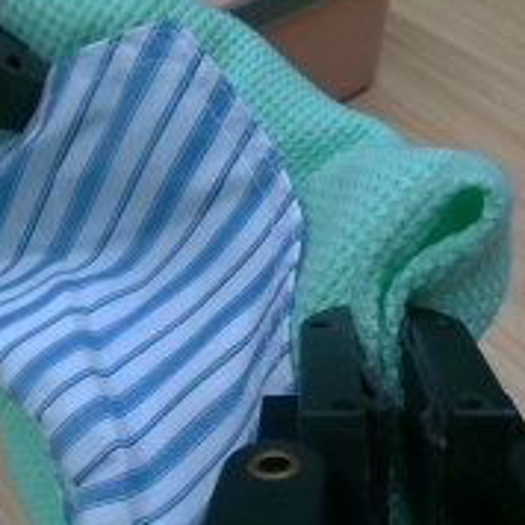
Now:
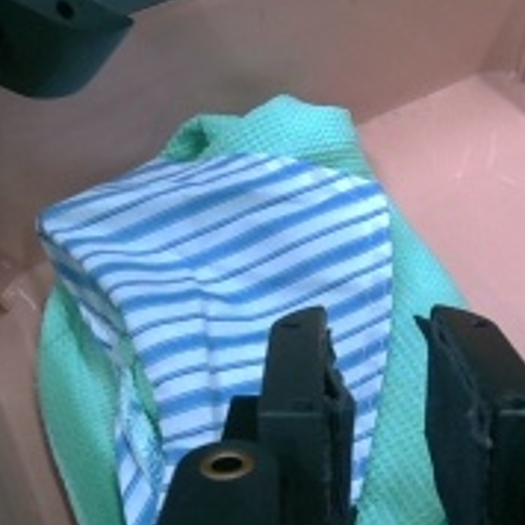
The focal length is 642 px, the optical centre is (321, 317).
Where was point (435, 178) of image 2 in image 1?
hidden
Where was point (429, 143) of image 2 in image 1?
hidden
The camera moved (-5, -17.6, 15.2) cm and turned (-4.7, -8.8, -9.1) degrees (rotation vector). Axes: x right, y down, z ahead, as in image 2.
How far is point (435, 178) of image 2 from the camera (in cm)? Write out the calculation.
In image 1: hidden, so can't triangulate
Depth: about 24.8 cm
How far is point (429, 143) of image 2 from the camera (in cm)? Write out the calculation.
In image 1: hidden, so can't triangulate
Depth: about 25.7 cm
